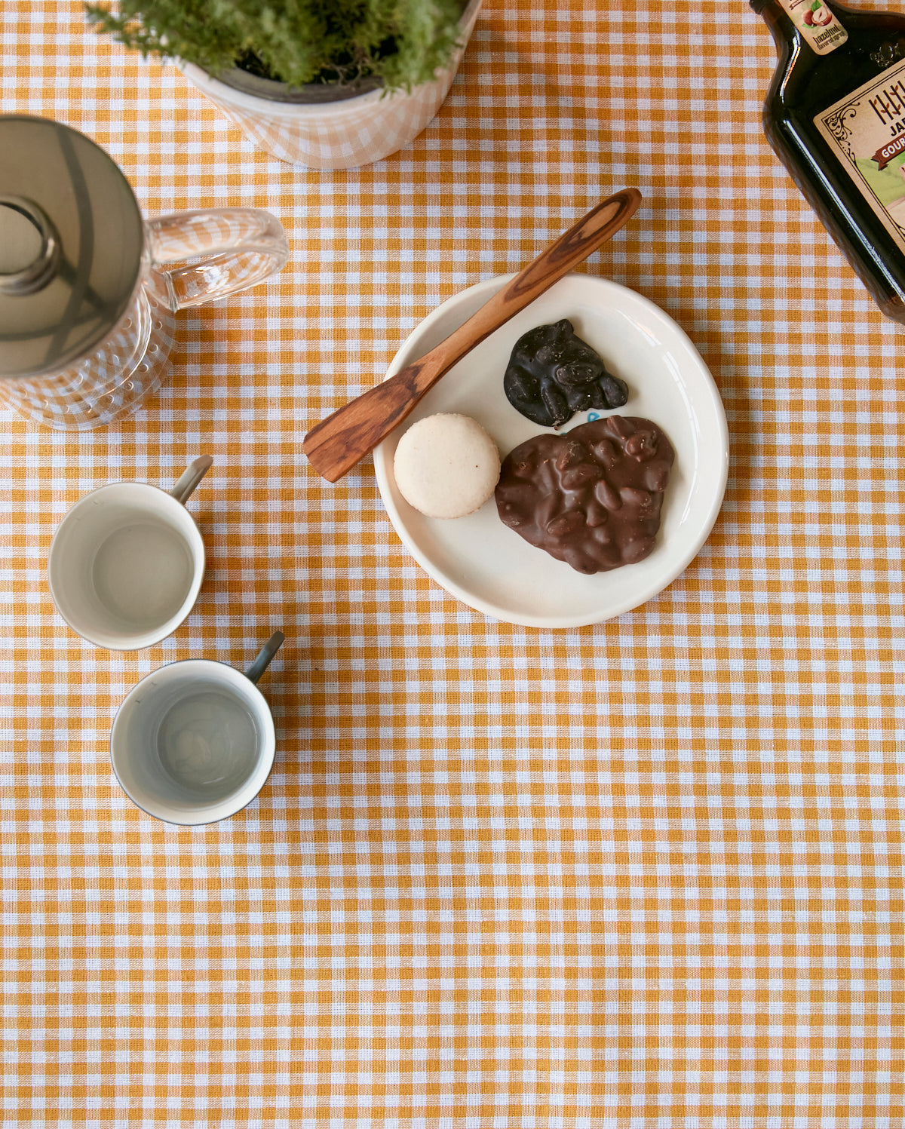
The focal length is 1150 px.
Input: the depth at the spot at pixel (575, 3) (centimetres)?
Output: It's about 51 cm away.
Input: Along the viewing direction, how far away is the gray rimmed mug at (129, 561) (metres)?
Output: The gray rimmed mug at (129, 561) sits about 0.51 m away.
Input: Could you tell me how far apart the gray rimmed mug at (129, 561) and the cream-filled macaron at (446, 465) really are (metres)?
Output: Best guess: 0.15 m.
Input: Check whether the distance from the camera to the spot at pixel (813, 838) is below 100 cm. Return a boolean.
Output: True
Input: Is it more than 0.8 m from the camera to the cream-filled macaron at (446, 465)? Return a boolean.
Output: False
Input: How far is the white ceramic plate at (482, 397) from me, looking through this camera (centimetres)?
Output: 51 cm or so.
